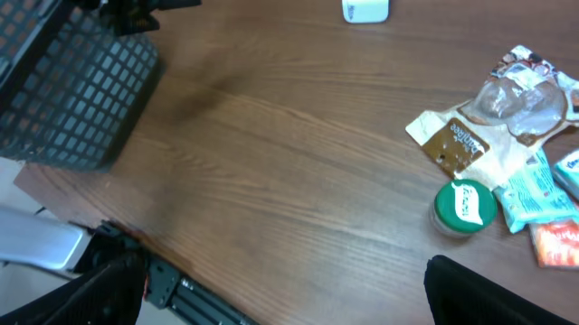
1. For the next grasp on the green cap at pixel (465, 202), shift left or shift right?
Right.
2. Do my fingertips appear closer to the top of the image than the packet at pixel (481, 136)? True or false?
False.
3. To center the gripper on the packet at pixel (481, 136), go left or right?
Right.
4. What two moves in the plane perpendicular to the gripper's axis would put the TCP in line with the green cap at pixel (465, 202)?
Right 214 mm, down 121 mm.
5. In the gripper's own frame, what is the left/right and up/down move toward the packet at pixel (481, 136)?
Right 280 mm, down 71 mm.
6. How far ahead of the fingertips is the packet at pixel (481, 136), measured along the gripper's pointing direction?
328 mm.
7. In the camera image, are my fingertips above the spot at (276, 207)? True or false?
False.
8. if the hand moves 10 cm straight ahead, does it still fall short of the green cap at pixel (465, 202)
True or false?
True.
